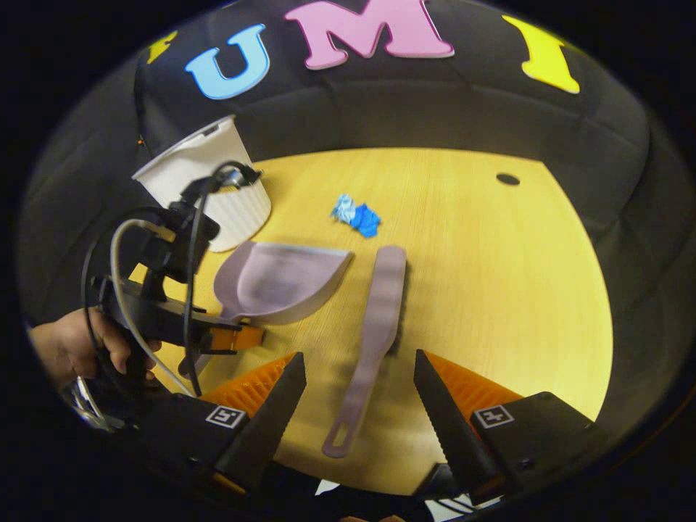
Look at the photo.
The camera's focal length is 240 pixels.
Does the camera see pixel column 444, row 389 from a shorter distance than pixel column 285, row 251?
Answer: yes
Does the camera see pixel column 501, row 378 from a shorter distance than pixel column 218, row 417?
Answer: no
Does the camera see pixel column 336, row 100 from a shorter distance than pixel column 413, row 240?
Answer: no
Range to pixel column 444, row 356? [cm] Leave out the unit.
Answer: 21.2
